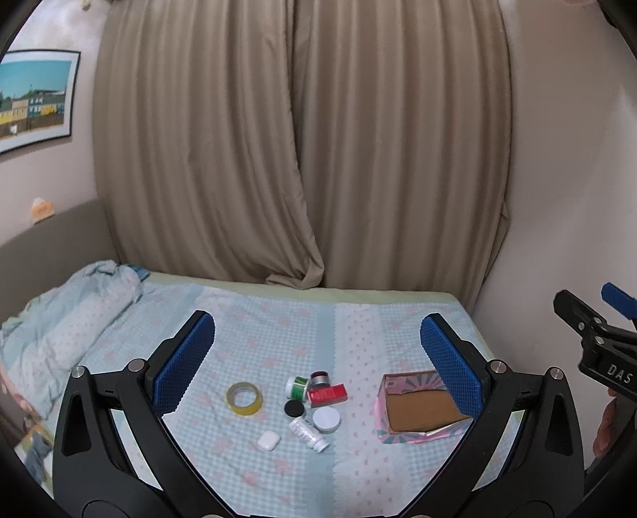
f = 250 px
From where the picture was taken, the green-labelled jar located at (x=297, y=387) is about 60 cm away.
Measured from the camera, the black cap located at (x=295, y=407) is 56 cm away.
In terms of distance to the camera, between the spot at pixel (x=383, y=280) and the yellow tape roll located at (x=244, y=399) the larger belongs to the spot at pixel (x=383, y=280).
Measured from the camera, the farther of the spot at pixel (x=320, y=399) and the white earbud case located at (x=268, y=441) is the spot at pixel (x=320, y=399).
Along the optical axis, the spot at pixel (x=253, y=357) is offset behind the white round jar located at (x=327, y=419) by 24 cm.
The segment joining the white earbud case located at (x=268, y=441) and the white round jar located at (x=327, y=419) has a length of 17 cm.
